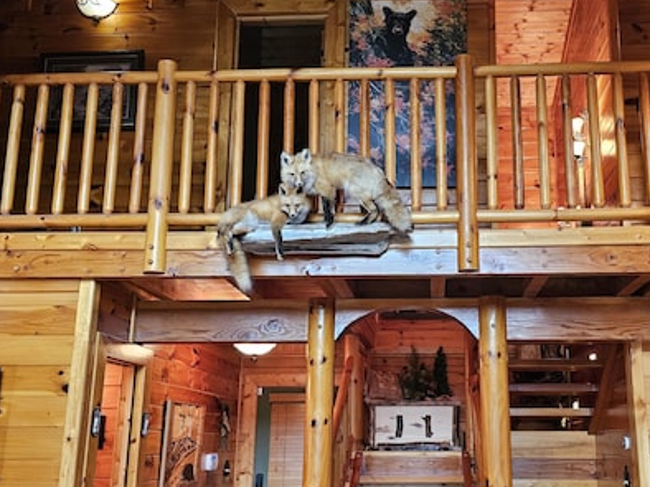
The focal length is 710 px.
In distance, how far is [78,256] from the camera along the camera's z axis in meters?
3.81

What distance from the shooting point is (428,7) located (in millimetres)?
5323

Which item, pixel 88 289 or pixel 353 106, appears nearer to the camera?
pixel 88 289

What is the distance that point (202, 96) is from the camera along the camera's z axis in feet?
17.4

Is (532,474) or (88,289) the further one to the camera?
(532,474)

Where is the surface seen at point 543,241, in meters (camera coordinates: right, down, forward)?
(1.08, -0.01, 3.40)

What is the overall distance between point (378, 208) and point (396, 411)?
3.17m

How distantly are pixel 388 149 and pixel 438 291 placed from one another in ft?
3.09

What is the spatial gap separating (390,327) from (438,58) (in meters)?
3.08

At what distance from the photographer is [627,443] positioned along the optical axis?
444 cm

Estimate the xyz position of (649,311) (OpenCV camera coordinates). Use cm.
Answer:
(193, 40, 402)

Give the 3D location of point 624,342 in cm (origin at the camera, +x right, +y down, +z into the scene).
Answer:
(192, 63, 433)

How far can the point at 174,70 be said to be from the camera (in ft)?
12.7

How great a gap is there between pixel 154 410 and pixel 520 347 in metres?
3.32

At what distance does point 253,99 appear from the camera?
6.35m

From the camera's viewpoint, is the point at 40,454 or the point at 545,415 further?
the point at 545,415

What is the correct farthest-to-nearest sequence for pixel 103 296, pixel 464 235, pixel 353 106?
pixel 353 106
pixel 103 296
pixel 464 235

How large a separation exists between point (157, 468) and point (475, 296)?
9.09 ft

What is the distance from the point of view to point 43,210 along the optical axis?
5479mm

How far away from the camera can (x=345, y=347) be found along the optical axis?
597 centimetres

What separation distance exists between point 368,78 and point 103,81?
140 cm

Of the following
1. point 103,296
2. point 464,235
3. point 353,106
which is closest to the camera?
point 464,235

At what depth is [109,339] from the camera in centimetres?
421
